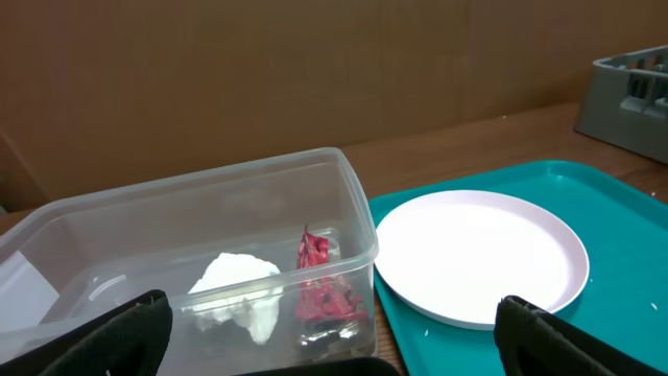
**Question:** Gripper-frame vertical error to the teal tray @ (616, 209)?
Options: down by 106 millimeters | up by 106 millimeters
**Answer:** down by 106 millimeters

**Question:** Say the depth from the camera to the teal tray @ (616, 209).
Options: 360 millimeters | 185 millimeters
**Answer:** 360 millimeters

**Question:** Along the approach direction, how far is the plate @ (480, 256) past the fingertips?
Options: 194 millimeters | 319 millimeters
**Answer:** 194 millimeters

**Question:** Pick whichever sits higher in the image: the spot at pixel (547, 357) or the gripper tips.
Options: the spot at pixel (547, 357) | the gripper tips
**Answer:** the gripper tips

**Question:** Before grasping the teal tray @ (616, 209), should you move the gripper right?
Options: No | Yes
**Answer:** Yes

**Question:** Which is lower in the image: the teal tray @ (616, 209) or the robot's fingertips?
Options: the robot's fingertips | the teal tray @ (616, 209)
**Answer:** the robot's fingertips

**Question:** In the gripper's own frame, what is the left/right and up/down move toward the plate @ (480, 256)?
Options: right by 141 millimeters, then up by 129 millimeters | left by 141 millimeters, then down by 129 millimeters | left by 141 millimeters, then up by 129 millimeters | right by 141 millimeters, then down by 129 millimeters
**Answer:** right by 141 millimeters, then down by 129 millimeters

